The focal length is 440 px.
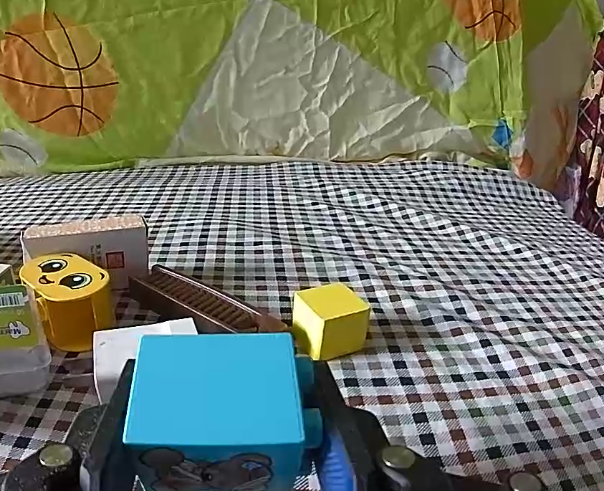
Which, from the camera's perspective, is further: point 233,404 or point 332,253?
point 332,253

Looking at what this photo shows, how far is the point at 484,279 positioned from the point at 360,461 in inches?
9.79

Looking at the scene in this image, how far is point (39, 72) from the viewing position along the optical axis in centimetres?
41.5

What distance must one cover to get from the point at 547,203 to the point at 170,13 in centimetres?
49.3

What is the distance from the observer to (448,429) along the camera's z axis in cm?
16.7

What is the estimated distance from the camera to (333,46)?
1.598 ft

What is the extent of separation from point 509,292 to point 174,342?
25.3 cm

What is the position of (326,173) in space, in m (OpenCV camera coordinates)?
(0.029, -0.083, 0.502)

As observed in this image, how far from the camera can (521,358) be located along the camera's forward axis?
210 millimetres

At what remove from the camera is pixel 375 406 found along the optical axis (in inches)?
7.09

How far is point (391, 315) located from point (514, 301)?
0.095 m

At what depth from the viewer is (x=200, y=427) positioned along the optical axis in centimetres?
8.3

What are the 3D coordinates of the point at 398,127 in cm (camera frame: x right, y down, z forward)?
(12.6, -14.9, 54.1)

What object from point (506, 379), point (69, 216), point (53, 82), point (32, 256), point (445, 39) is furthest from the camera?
point (445, 39)

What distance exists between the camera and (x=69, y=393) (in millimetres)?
166

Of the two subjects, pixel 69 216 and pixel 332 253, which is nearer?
pixel 332 253

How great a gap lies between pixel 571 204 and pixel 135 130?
0.654 m

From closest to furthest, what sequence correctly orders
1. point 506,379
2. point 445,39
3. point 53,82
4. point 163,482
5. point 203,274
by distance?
point 163,482 < point 506,379 < point 203,274 < point 53,82 < point 445,39

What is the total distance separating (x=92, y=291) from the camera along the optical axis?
0.191m

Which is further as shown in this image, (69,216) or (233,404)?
(69,216)

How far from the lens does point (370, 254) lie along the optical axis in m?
0.323

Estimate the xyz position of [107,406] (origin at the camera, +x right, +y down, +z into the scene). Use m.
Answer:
(-0.043, 0.036, 0.087)

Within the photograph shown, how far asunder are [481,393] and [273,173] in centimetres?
36.4
